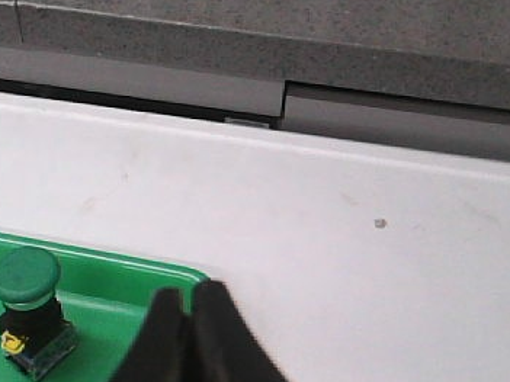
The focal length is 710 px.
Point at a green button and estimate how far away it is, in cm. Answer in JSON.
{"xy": [23, 276], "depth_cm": 38.9}
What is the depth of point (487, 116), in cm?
57.4
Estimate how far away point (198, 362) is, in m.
0.09
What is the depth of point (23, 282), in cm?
38.6
